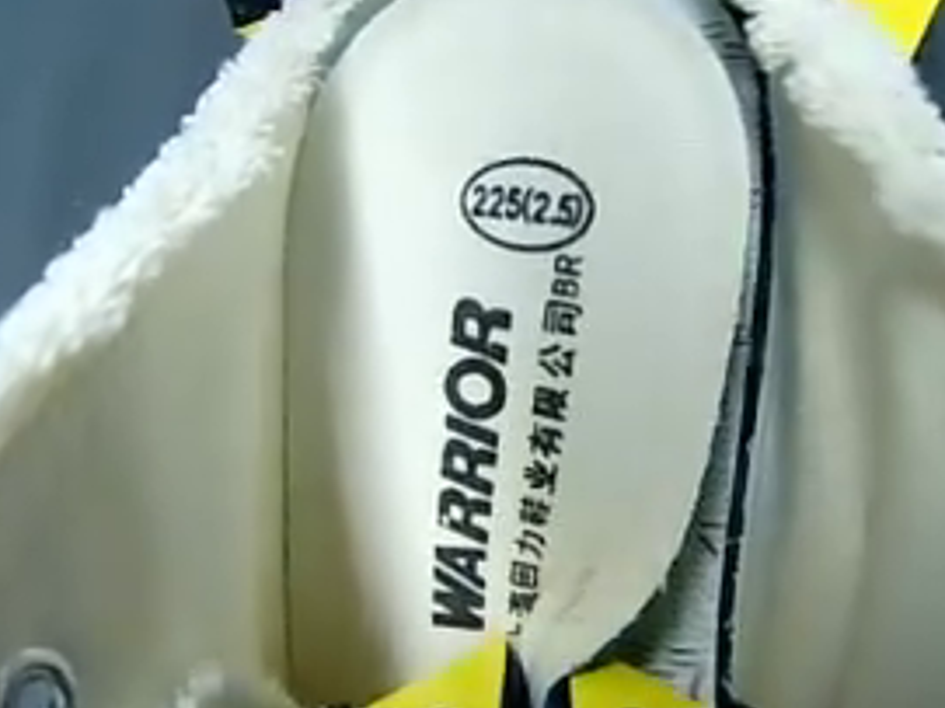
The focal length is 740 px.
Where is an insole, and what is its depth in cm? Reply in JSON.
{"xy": [521, 235], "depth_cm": 8.7}
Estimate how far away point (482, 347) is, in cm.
8.9
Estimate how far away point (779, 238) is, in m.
0.08
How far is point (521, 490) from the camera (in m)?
0.09
